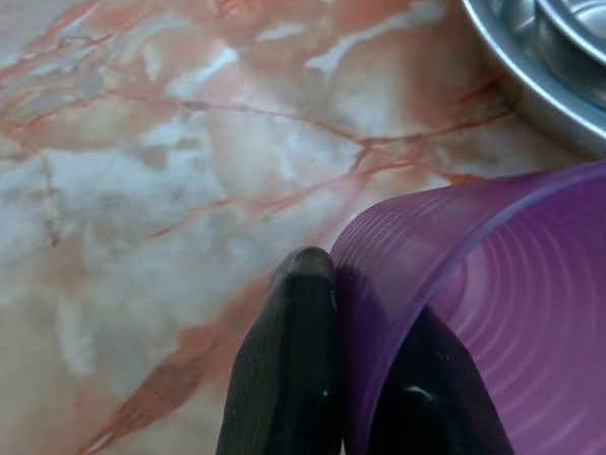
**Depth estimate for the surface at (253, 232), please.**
6.5 inches

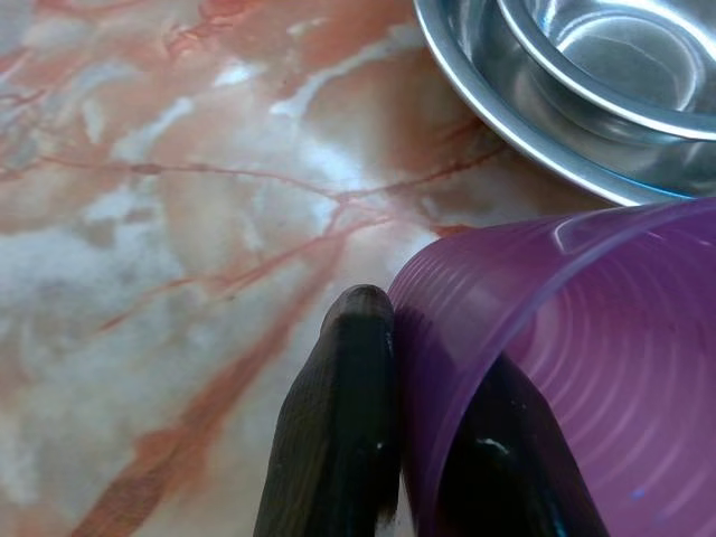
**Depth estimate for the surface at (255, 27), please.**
7.8 inches

